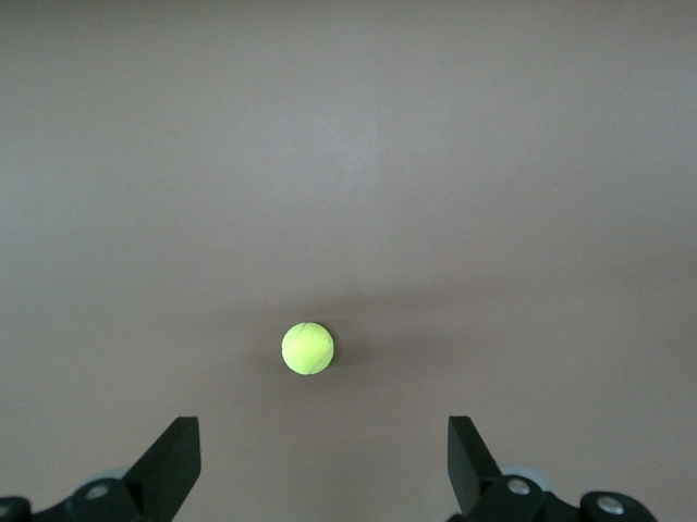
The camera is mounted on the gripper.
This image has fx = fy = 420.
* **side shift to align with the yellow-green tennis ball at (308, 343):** left by 4 centimetres
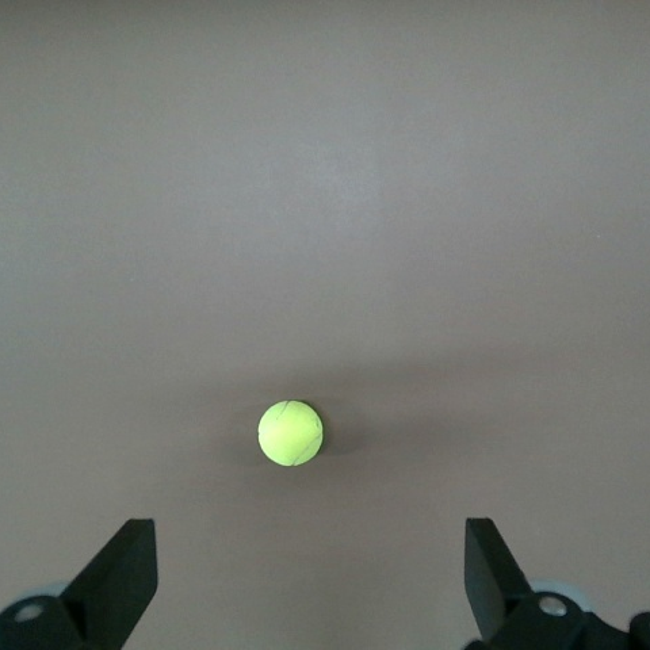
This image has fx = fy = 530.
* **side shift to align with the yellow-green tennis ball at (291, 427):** left by 4 centimetres
